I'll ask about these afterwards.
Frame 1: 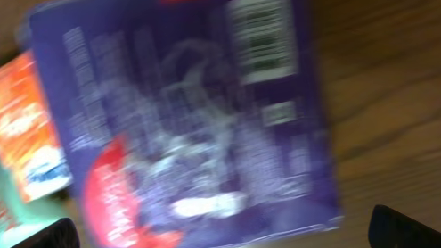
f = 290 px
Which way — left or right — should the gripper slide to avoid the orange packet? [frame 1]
right
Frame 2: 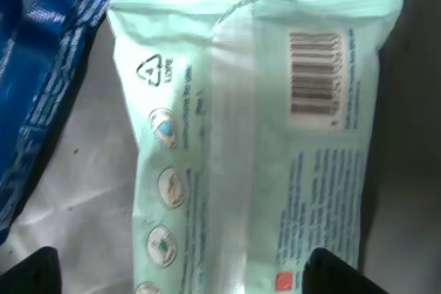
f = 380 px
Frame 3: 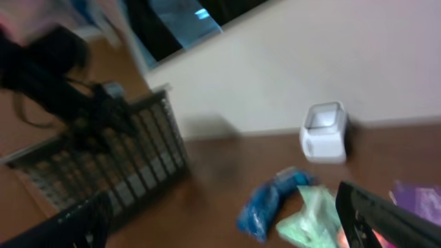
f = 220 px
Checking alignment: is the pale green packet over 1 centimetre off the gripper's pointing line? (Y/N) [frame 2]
Y
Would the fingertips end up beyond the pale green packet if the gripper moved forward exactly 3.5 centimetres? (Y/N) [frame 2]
Y
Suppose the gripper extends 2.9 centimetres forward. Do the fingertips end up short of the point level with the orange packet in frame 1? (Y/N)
Y
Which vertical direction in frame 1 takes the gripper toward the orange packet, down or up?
up
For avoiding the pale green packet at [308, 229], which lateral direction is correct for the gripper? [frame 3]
left
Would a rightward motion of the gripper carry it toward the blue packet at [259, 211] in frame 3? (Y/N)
Y
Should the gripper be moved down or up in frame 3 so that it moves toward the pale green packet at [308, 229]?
down
